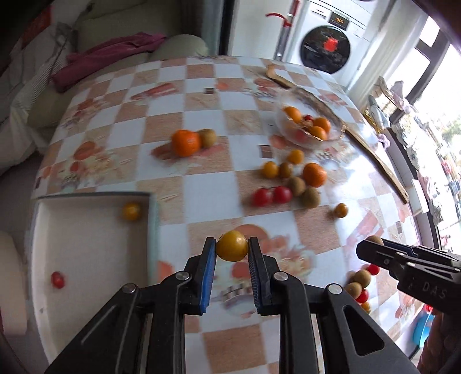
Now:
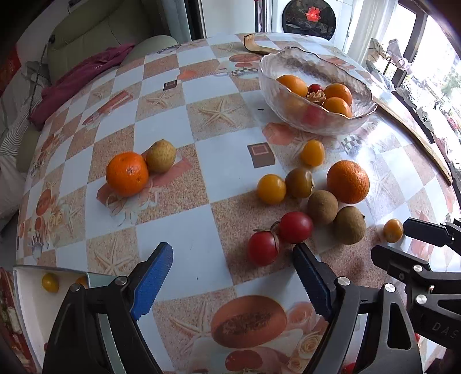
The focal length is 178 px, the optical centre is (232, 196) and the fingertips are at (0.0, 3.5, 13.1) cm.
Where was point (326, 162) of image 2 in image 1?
[303, 163]
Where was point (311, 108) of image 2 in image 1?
[299, 131]
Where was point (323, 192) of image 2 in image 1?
[298, 178]
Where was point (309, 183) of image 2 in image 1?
[290, 170]
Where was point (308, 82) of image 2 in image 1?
[305, 112]
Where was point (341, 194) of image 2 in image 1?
[307, 180]
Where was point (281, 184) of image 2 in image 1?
[276, 167]
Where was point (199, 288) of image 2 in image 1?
[221, 216]
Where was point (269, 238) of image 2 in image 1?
[266, 192]
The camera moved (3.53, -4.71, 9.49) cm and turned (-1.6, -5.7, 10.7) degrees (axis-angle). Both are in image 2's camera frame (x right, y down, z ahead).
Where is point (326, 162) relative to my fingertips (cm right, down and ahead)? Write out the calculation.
Match in image 1: (303, 163)
Lens distortion: large, but it has little effect on this depth
With the camera's turn undone = (303, 163) rotated by (1.6, 5.7, -10.7) degrees = (317, 141)
Shift in y = 141 - 162 = -21 px
Pixels from centre = 141 - 196 = -55 px
Depth = (focal length * move down - pixels from centre * move ahead) / shift = (178 * (-4.71) - (-55) * 9.49) / (-21) = (-838.38 - (-521.95)) / (-21) = -316.43 / (-21) = 15.1 cm
Right of the camera ~ 9.0 cm
Down from the camera ~ -3.3 cm
From the fingertips = (right, down, depth) - fingertips = (9.0, -3.3, 15.1) - (0.0, 3.5, 13.1) = (9.0, -6.8, 2.0) cm
Would the fingertips close on that exact spot? no
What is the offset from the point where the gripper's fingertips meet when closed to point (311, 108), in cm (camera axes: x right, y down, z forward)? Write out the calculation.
Match in image 1: (299, 131)
Lens distortion: too large to triangulate
Depth by eye ~ 11.5 cm
Right of the camera ~ 6.1 cm
Down from the camera ~ -6.7 cm
From the fingertips = (right, down, depth) - fingertips = (6.1, -6.7, 11.5) - (0.0, 3.5, 13.1) = (6.1, -10.2, -1.6) cm
Would the fingertips close on that exact spot? no
